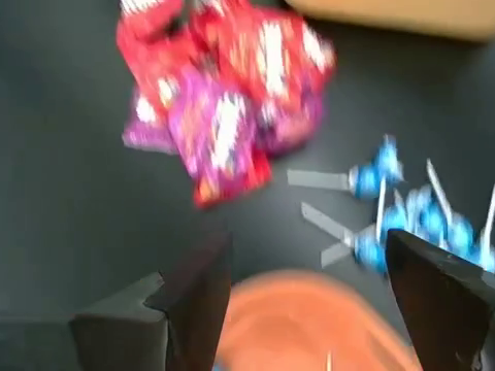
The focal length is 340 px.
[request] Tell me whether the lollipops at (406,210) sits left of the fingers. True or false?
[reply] False
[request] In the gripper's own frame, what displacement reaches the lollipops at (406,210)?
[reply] 95 mm to the right, 58 mm down and 155 mm forward
